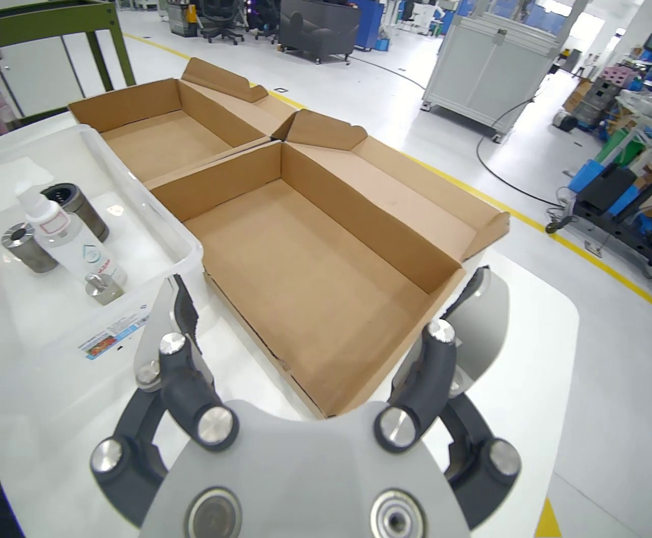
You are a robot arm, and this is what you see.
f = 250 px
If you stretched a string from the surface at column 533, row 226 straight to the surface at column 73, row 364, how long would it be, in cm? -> 214.0
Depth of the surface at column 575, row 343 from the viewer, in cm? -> 30.8
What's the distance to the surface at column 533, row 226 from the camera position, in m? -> 1.536
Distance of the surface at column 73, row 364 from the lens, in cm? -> 18.1
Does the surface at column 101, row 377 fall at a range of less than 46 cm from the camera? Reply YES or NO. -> YES
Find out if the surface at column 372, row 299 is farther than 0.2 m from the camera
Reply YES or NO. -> YES
